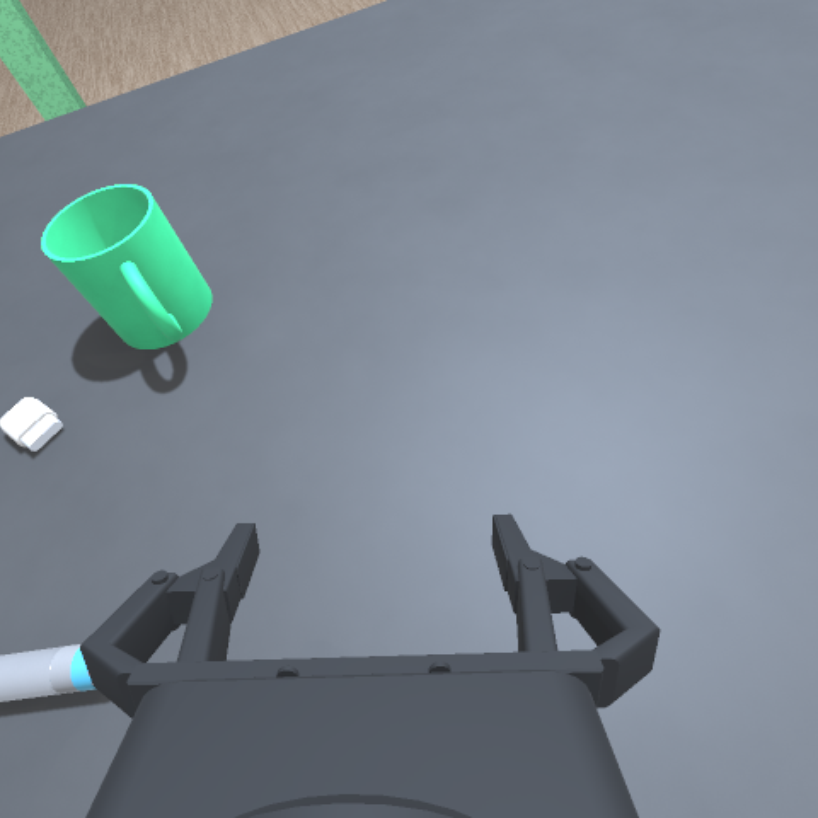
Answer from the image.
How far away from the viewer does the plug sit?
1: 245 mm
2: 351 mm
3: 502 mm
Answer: 2
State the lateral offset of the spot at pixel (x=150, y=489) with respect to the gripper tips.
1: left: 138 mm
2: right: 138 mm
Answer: 1
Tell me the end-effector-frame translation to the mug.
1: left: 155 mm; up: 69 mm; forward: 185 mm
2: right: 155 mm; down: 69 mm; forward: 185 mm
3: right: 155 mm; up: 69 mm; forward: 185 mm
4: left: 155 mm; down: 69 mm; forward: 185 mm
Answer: 1
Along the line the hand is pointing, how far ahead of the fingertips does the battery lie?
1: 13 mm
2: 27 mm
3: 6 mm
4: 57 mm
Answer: 2
